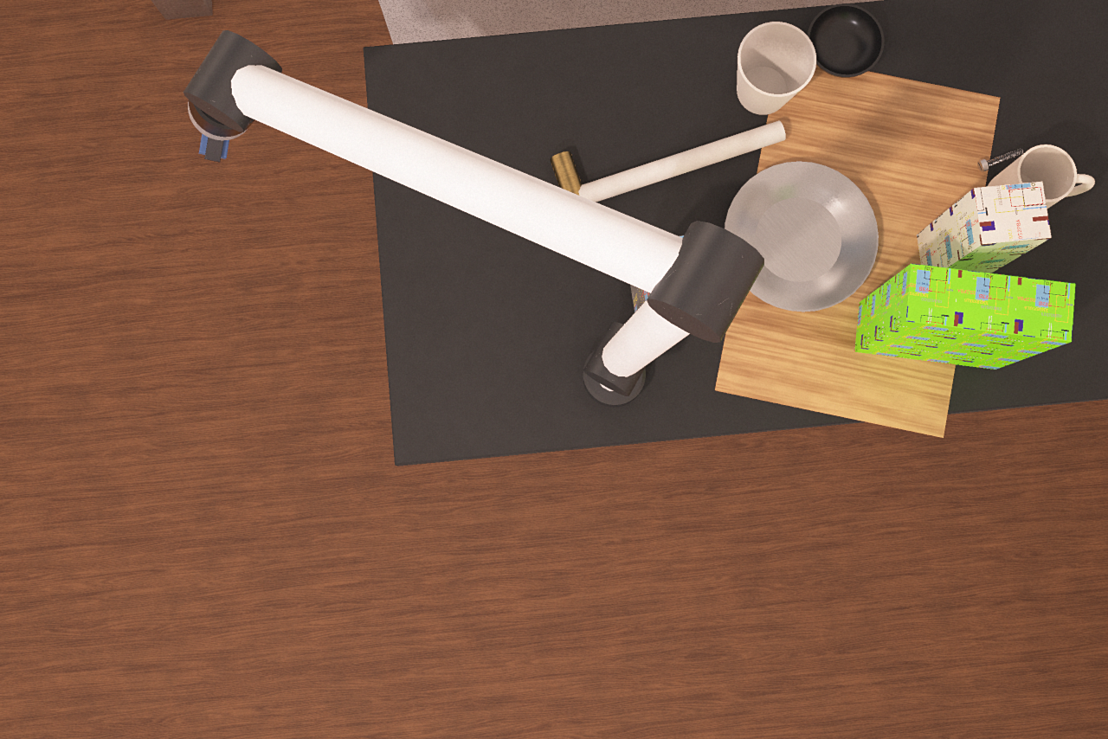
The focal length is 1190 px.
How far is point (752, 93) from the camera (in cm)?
137.8
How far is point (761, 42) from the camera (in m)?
1.406
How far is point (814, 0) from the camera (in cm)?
194.3
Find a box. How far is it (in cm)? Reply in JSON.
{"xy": [987, 228], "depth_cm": 123.2}
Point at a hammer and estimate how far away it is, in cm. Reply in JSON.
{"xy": [665, 164], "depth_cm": 142.3}
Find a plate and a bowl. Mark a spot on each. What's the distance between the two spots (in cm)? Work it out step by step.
Plate: at (806, 234), depth ~ 143.3 cm
Bowl: at (846, 40), depth ~ 146.6 cm
Difference in the image plane ~ 25.0 cm
Depth difference = 146.6 - 143.3 = 3.3 cm
Distance = sqrt(difference in the image plane**2 + depth difference**2) = sqrt(25.0**2 + 3.3**2) = 25.2 cm
